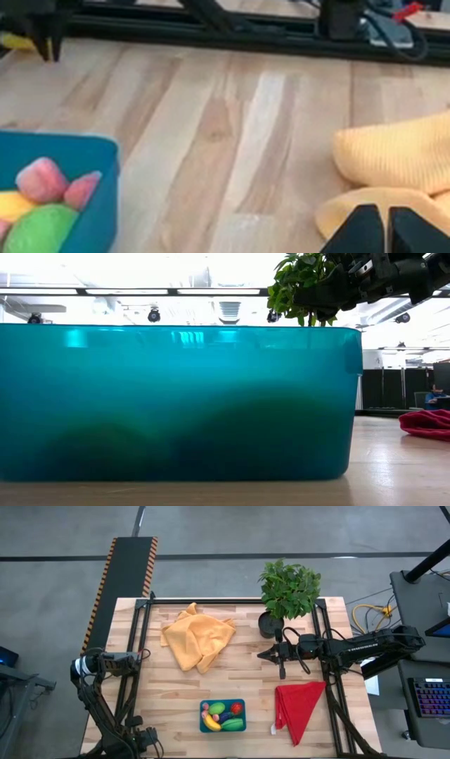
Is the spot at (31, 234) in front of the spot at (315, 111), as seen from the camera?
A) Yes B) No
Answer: A) Yes
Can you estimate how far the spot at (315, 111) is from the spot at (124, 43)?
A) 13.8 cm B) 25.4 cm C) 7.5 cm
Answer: B) 25.4 cm
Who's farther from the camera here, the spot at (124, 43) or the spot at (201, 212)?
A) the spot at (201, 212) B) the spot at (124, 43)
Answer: B) the spot at (124, 43)
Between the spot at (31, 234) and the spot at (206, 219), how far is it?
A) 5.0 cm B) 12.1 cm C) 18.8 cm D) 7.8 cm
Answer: B) 12.1 cm
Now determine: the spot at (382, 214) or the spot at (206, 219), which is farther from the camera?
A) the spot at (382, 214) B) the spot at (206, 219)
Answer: B) the spot at (206, 219)
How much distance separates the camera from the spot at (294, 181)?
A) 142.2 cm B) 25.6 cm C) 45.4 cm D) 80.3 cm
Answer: C) 45.4 cm
